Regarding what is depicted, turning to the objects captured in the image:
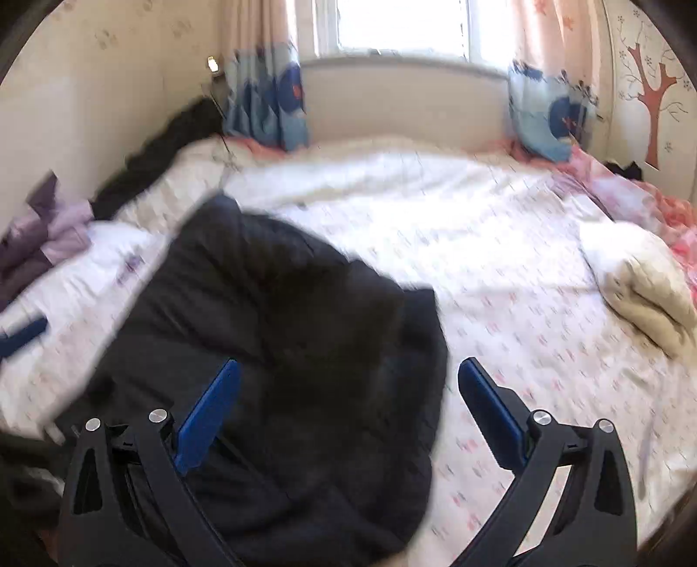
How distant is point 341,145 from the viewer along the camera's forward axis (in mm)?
963

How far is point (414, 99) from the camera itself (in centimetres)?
92.5

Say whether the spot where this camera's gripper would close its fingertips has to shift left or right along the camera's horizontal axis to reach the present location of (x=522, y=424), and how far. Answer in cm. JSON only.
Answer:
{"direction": "right", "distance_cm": 5.2}

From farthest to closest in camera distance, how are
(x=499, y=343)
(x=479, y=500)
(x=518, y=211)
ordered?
(x=518, y=211), (x=499, y=343), (x=479, y=500)

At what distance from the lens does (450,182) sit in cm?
73.5

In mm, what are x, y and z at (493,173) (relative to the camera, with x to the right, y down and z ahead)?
(477, -365, 733)

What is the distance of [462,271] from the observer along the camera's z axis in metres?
0.430

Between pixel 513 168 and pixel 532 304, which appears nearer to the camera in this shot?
pixel 532 304

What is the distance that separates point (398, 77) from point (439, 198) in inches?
26.03

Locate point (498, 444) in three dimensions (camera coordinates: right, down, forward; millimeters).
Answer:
(49, 52, 67)

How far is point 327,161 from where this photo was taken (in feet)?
2.936

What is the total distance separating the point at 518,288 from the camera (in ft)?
1.229

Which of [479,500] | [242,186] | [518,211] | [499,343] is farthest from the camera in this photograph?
[242,186]

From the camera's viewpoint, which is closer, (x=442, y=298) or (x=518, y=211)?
(x=442, y=298)

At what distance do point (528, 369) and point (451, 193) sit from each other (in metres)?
0.577

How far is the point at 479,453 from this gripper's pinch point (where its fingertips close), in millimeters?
192

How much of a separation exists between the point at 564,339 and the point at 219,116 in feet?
4.395

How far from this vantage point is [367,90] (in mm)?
915

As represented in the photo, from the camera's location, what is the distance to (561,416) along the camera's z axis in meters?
0.205

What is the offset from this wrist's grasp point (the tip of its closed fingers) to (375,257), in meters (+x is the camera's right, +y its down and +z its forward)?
(0.050, -0.087, 0.358)

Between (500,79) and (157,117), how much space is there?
1605 mm

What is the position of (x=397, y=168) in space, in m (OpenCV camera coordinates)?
(0.153, -0.364, 0.771)

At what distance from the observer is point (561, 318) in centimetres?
31.7

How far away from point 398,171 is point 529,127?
0.703 m

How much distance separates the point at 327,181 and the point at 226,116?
63.4 centimetres

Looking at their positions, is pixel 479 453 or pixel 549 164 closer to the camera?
pixel 479 453

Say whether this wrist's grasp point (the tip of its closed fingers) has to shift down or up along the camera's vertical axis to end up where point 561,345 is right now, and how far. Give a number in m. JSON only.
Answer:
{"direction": "down", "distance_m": 0.046}
